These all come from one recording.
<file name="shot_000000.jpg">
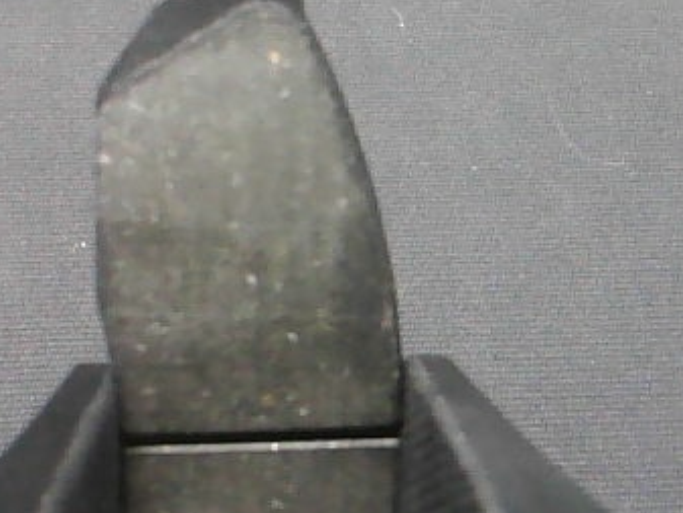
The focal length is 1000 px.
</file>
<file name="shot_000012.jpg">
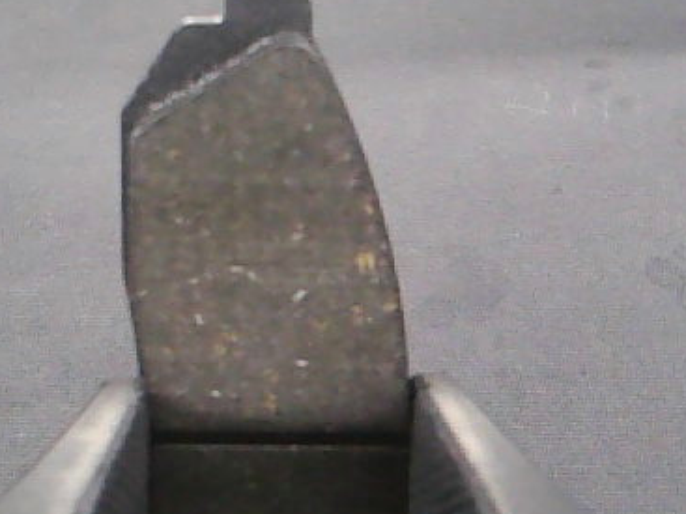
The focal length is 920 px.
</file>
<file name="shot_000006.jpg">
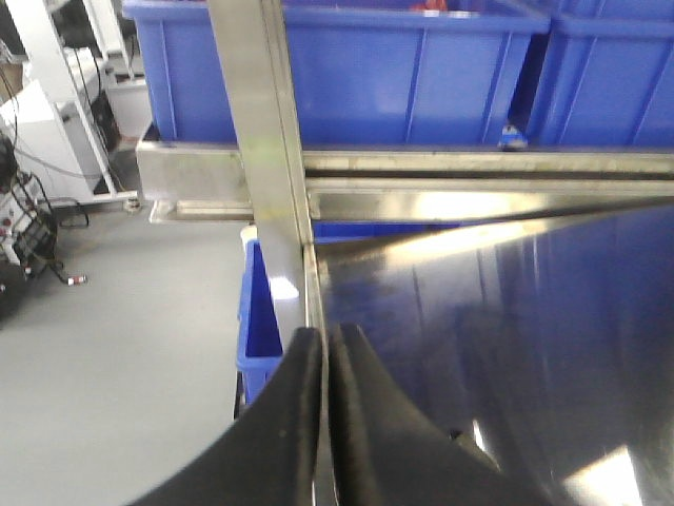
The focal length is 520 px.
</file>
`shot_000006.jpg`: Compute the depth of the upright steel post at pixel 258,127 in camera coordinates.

about 53.8 centimetres

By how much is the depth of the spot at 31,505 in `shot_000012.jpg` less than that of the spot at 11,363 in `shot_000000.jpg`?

25.5 centimetres

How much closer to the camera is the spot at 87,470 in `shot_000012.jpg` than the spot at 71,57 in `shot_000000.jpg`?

30.6 centimetres

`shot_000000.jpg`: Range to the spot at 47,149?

about 38.4 centimetres

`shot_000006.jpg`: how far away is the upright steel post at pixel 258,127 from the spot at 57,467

about 117.0 centimetres

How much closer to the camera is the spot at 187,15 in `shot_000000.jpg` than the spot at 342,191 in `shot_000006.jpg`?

47.7 centimetres

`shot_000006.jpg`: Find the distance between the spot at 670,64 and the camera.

about 61.9 centimetres

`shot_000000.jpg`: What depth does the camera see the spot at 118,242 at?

about 11.4 centimetres

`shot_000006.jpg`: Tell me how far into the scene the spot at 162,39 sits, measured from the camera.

about 56.8 centimetres

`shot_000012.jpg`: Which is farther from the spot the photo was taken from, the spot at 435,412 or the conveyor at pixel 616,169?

the conveyor at pixel 616,169

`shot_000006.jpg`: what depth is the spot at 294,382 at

about 9.1 centimetres

